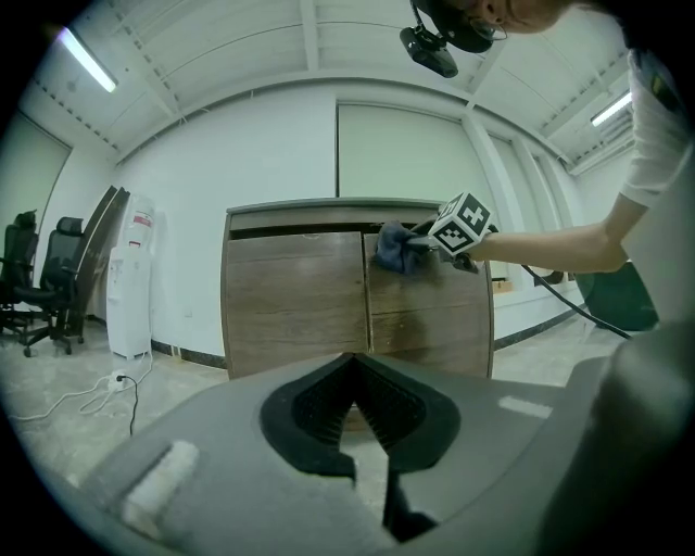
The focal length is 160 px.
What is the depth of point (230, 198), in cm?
96.3
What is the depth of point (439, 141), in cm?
126.8
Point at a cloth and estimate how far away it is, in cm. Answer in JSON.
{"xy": [394, 255], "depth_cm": 36.4}
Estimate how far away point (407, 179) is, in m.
1.199
